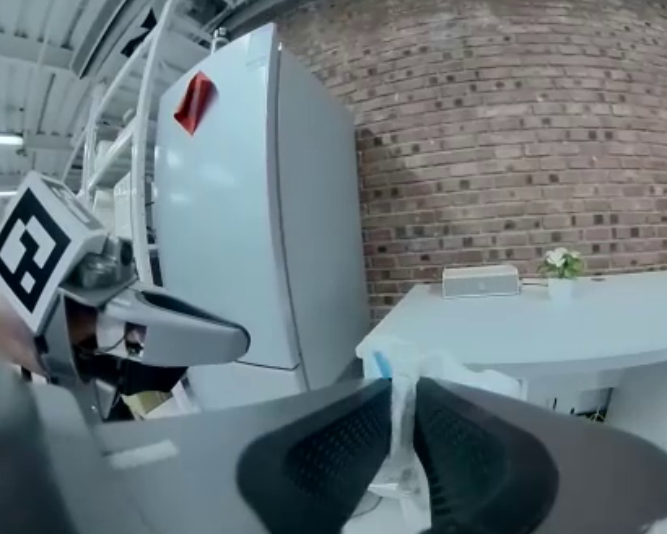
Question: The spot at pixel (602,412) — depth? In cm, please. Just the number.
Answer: 54.0

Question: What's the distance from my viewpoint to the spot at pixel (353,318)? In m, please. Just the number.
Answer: 0.878

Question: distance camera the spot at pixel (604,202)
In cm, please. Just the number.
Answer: 54.4

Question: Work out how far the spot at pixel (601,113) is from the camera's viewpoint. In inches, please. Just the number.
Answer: 19.0

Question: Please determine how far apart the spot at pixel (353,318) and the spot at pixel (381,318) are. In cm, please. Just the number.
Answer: 25.2

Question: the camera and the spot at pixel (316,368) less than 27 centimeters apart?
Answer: No.

